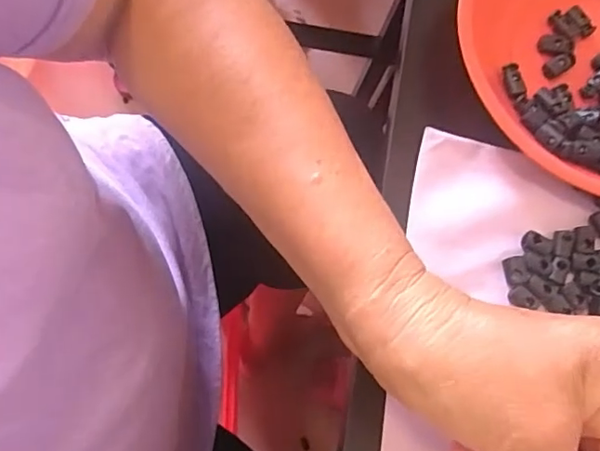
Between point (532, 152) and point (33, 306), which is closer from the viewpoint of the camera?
point (33, 306)

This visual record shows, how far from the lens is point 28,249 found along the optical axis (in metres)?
0.207

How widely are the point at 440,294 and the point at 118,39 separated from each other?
19.4 centimetres

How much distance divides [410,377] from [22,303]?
0.151m

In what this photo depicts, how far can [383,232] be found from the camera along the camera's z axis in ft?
0.714

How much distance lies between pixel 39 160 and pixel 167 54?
0.075m

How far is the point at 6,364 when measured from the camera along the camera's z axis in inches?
7.65

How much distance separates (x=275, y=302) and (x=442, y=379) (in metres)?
0.725

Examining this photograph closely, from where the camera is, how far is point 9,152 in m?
0.206

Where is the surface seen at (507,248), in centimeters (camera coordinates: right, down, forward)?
(11.3, 1.3, 29.6)

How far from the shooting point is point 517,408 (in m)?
0.180

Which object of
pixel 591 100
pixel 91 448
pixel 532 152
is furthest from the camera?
pixel 591 100

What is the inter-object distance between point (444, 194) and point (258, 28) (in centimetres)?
13.4

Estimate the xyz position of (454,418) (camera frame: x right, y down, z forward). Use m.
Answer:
(0.055, 0.069, 0.189)

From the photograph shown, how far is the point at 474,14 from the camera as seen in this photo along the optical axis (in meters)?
0.331

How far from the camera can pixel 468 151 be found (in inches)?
12.37

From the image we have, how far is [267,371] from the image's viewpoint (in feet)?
2.991

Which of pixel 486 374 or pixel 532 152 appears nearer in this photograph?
pixel 486 374

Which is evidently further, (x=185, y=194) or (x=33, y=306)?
(x=185, y=194)

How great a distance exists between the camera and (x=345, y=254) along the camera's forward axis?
21.3 centimetres

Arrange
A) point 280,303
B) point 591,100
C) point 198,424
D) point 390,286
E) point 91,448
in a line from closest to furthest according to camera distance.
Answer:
point 390,286 → point 91,448 → point 591,100 → point 198,424 → point 280,303

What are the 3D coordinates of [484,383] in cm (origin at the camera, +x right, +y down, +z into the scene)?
(6.4, 5.5, 18.5)

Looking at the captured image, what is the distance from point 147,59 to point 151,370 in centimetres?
16.2
